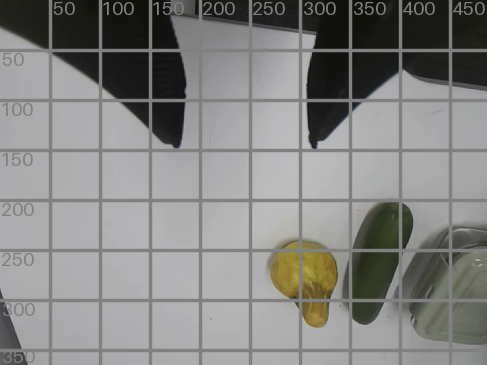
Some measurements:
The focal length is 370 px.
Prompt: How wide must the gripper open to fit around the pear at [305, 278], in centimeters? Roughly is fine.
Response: Approximately 7 cm.

